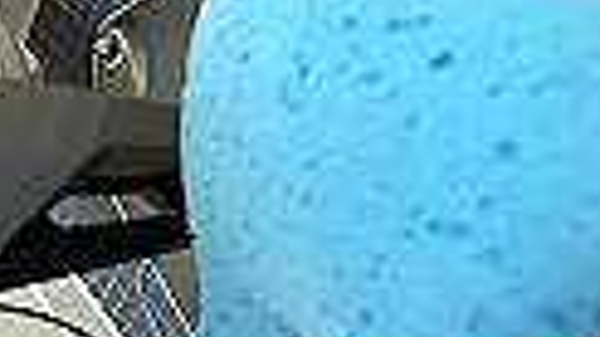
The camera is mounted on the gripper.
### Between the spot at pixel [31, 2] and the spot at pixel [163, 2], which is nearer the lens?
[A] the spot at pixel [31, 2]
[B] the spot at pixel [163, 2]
B

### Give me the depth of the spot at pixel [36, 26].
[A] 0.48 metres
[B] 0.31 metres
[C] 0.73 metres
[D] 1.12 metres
D

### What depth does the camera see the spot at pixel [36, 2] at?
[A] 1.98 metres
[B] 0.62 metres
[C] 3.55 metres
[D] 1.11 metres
D

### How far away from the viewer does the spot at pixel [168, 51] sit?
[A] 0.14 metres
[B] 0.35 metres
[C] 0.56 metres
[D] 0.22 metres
C

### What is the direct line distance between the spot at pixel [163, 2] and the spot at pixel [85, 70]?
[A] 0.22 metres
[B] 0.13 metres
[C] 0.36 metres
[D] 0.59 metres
D

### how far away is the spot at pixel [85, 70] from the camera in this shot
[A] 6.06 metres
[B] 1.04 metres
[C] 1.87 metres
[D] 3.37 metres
B

